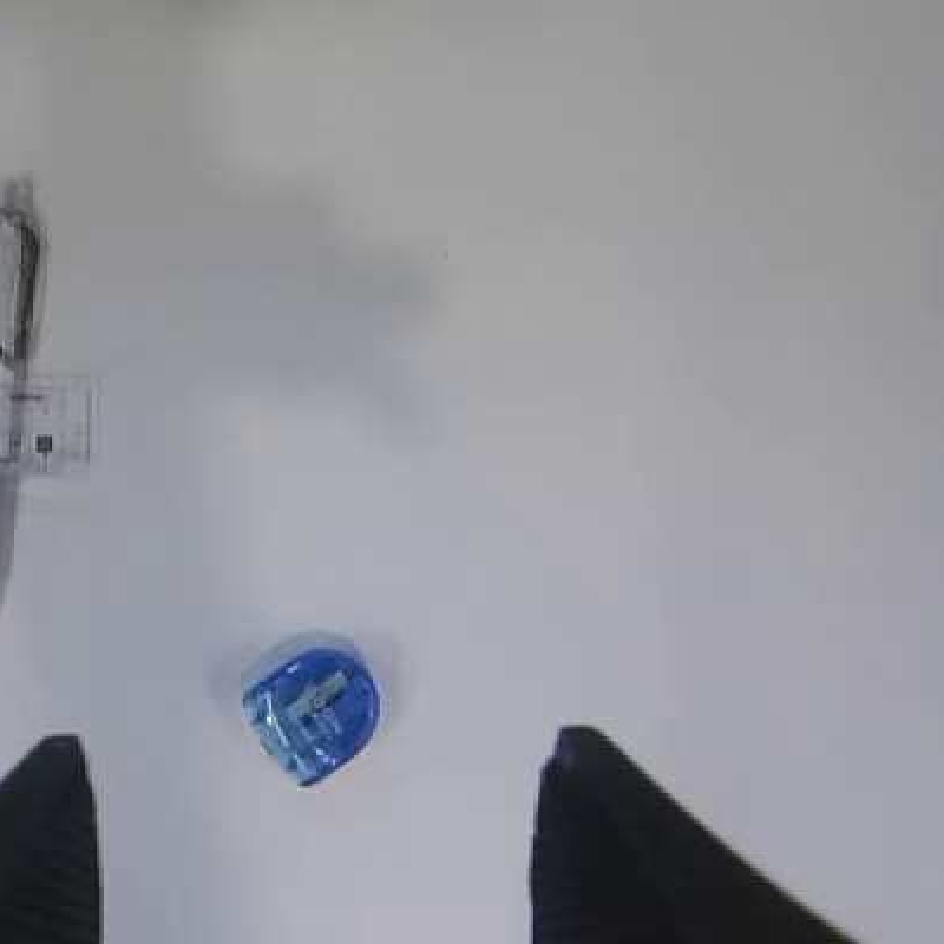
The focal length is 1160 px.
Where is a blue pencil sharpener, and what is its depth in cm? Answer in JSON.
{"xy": [312, 713], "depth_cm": 36.1}
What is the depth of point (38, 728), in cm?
38.0
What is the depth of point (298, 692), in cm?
36.3
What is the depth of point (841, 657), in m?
0.375
